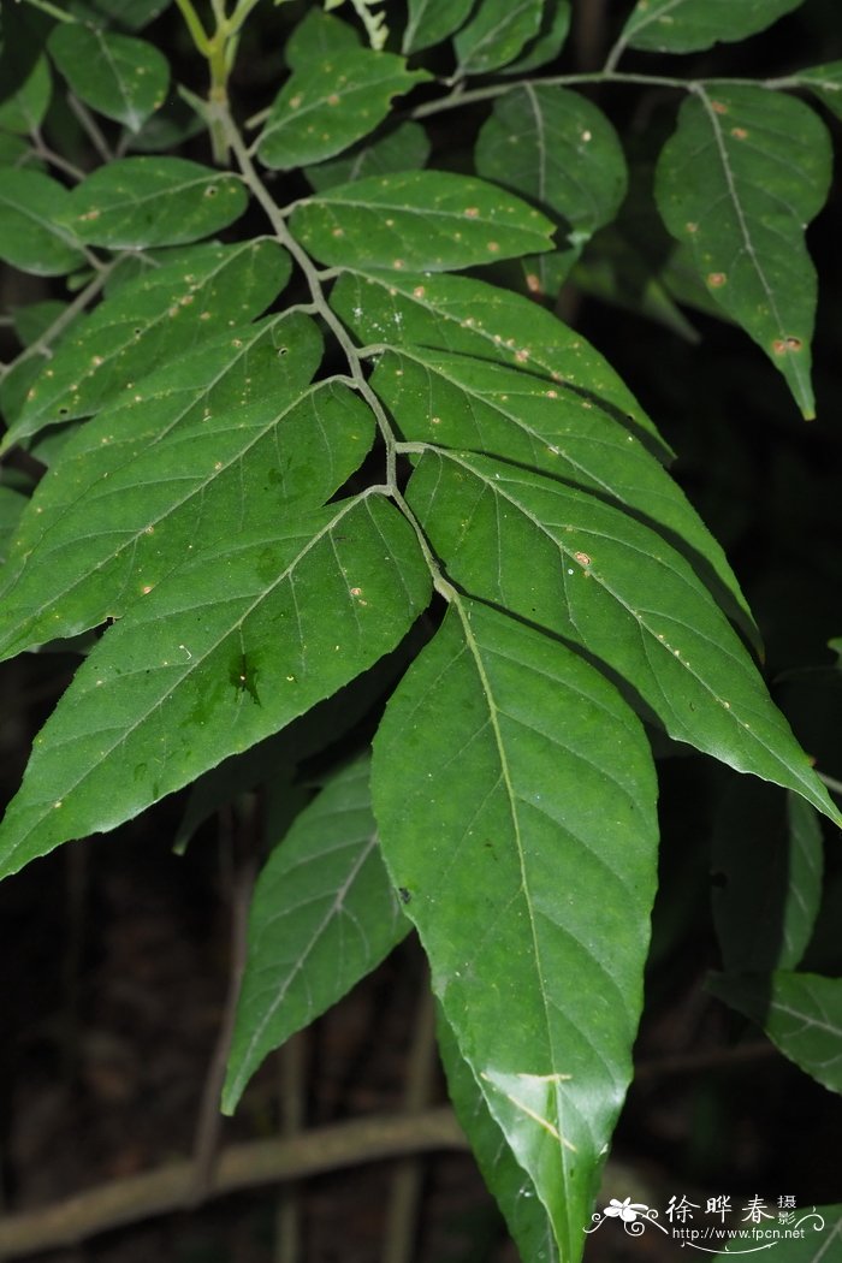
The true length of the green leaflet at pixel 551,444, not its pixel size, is 8.5 centimetres.
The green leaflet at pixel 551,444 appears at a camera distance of 37.2 centimetres.
